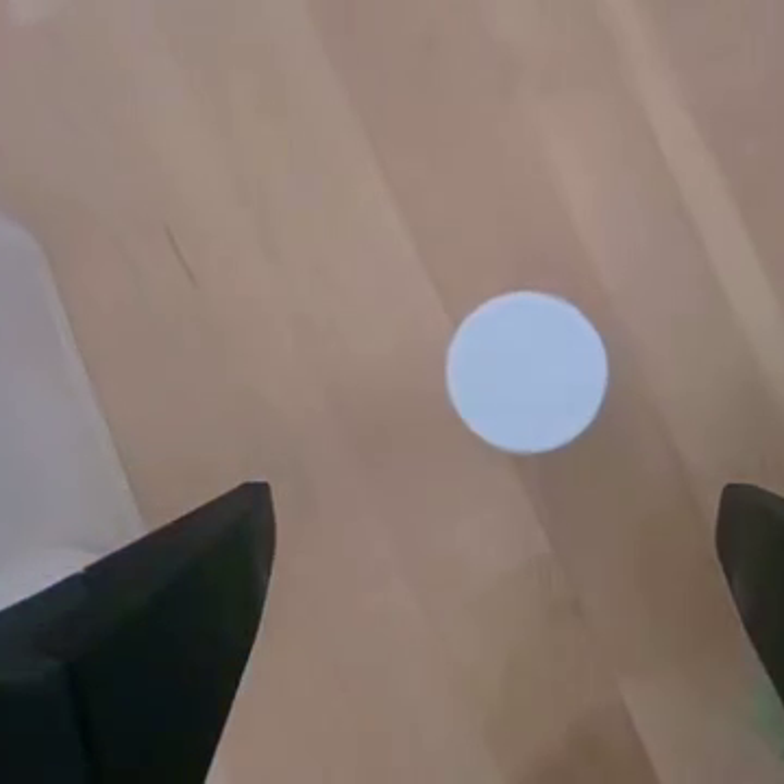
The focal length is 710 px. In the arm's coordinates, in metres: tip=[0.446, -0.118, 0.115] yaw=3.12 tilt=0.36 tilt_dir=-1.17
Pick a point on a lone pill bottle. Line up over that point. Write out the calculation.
Lone pill bottle: at (530, 371)
Going straight down, the gripper lands at: (514, 438)
Error right in the image ≈ 0.006 m
Error up in the image ≈ 0.021 m
Image right, in the arm's axes = (cos(yaw), sin(yaw)) = (cos(3.12), sin(3.12)) = (-1.000, 0.022)
Image up, in the arm's axes = (-sin(yaw), cos(yaw)) = (-0.022, -1.000)
Move = error right × image right + error up × image up = 0.006 × (-1.000, 0.022) + 0.021 × (-0.022, -1.000) = (-0.006, -0.021) m
New position = tip + move = (0.446, -0.118) + (-0.006, -0.021) = (0.440, -0.139) m
Length of the move = √((-0.006)² + (-0.021)²) = 0.022 m
Lined up before the move (within 0.02 m)? 0.022 ≥ 0.02, so no
